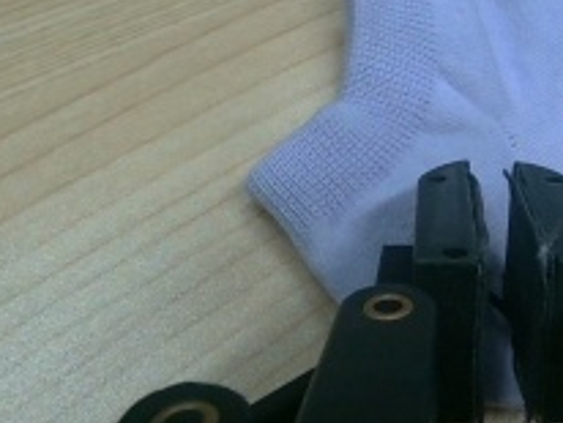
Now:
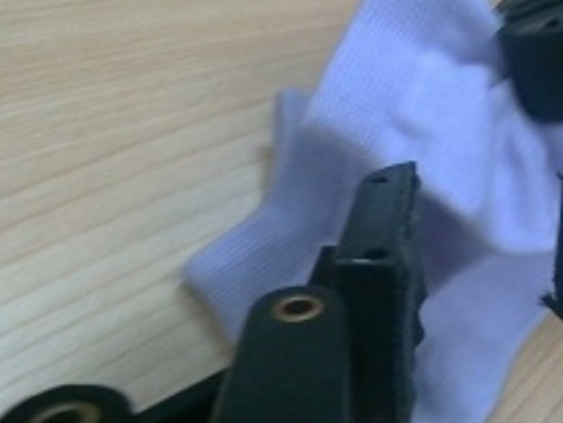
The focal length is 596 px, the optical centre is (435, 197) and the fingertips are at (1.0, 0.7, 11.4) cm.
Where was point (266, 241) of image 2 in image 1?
[339, 143]
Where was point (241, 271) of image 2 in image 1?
[311, 178]
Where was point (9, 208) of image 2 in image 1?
[44, 133]
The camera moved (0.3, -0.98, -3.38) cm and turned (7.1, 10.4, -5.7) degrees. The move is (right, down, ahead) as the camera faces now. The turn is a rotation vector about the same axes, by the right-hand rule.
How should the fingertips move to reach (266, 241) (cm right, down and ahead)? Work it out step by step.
Match in image 1: (339, 143)
Lens distortion: small
With the camera's turn undone = (339, 143) rotated by (-7.1, -10.4, 5.7) degrees = (227, 201)
Shift in y = 201 − 241 = -40 px
Pixels from centre = 201 − 197 = 4 px
Depth = (focal length × move down − pixels from centre × move ahead) / shift = (596 × (-0.98) − 4 × (-3.38)) / (-40) = (-584.08 − (-13.52)) / (-40) = -570.56 / (-40) = 14.3 cm
Right of the camera = (x − centre x) × depth / focal length = (266 − 435) × 14.3 / 596 = -4.1 cm
Down from the camera = (y − centre y) × depth / focal length = (241 − 197) × 14.3 / 596 = 1.1 cm
Offset = (right, down, depth) − fingertips = (-4.1, 1.1, 14.3) − (1.0, 0.7, 11.4) = (-5.1, 0.4, 2.9) cm
Is that point where the fingertips would close? no
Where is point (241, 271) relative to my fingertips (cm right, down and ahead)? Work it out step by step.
Match in image 1: (311, 178)
Lens distortion: small
With the camera's turn undone = (311, 178) rotated by (-7.1, -10.4, 5.7) degrees = (191, 235)
Shift in x = 191 − 241 = -50 px
Pixels from centre = 191 − 435 = -244 px
Depth = (focal length × move right − pixels from centre × move ahead) / shift = (596 × 0.3 − (-244) × (-3.38)) / (-50) = (178.8 − 824.72) / (-50) = -645.92 / (-50) = 12.9 cm
Right of the camera = (x − centre x) × depth / focal length = (241 − 435) × 12.9 / 596 = -4.2 cm
Down from the camera = (y − centre y) × depth / focal length = (271 − 197) × 12.9 / 596 = 1.6 cm
Offset = (right, down, depth) − fingertips = (-4.2, 1.6, 12.9) − (1.0, 0.7, 11.4) = (-5.2, 0.9, 1.5) cm
Is that point where the fingertips would close? no
